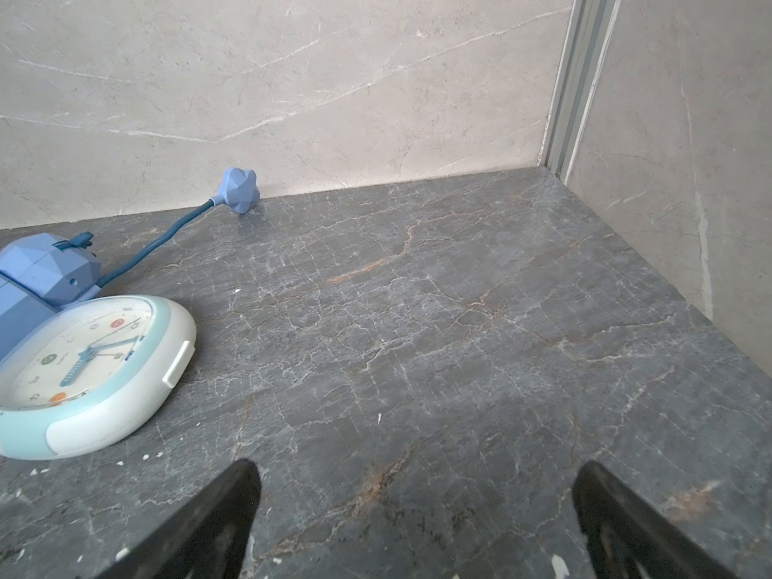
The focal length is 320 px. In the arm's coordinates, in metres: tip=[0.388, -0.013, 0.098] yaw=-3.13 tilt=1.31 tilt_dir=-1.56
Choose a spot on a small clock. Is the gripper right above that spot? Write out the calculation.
Small clock: pixel (89, 375)
Going straight down, the gripper lands at: (419, 555)
Offset right in the picture ≈ -0.196 m
Offset up in the picture ≈ 0.080 m
Picture right, in the arm's axes = (cos(yaw), sin(yaw)) = (cos(-3.13), sin(-3.13)) = (-1.000, -0.012)
Picture up, in the arm's axes = (-sin(yaw), cos(yaw)) = (0.012, -1.000)
Move = offset right × picture right + offset up × picture up = -0.196 × (-1.000, -0.012) + 0.080 × (0.012, -1.000) = (0.197, -0.078) m
Target = tip + move = (0.388, -0.013) + (0.197, -0.078) = (0.585, -0.091) m
Distance to move = √(0.197² + (-0.078)²) = 0.212 m
Lined up (within 0.02 m)? 0.212 ≥ 0.02, so no
